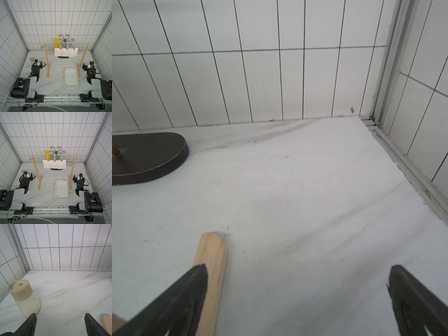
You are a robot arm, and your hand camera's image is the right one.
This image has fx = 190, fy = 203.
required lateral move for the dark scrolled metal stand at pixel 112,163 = left
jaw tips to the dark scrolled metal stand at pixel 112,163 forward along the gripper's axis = 8.0 inches
